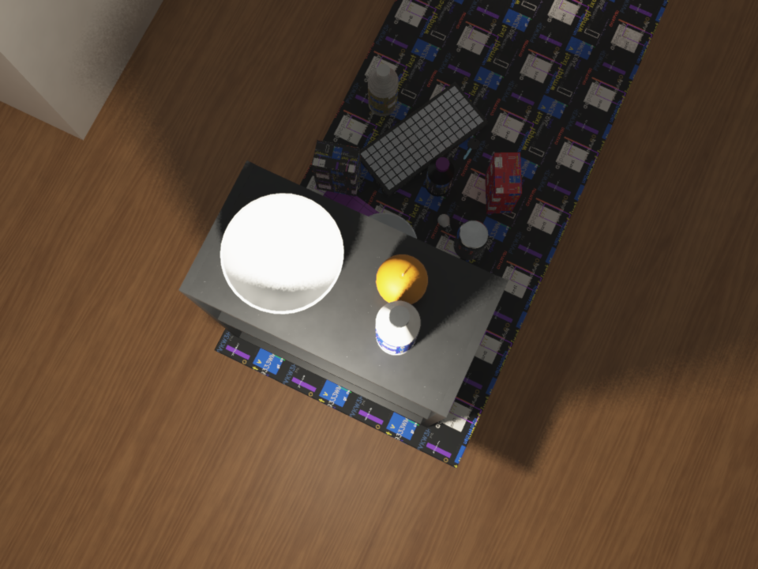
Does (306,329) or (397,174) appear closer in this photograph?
(306,329)

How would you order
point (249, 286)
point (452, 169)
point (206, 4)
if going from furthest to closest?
point (206, 4), point (452, 169), point (249, 286)

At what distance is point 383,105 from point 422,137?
12.2cm

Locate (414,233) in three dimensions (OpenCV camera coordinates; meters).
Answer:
(0.082, -0.116, 2.008)

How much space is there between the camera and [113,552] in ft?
8.793

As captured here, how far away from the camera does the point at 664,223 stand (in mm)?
2879

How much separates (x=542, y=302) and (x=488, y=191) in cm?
88.9

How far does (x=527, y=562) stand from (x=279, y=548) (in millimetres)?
759

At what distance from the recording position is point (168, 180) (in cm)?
290.1

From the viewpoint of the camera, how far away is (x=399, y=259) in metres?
1.391

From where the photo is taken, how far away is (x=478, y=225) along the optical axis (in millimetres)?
1945

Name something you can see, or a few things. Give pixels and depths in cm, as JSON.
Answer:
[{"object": "bottle", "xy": [439, 176], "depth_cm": 195.8}]

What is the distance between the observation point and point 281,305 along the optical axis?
4.659ft

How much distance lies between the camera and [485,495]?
106.88 inches

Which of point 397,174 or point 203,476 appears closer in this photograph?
point 397,174

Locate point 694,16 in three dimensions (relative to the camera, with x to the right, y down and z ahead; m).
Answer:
(1.081, -0.916, 3.016)

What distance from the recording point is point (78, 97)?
2.766 m

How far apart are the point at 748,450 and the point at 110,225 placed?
2152 millimetres
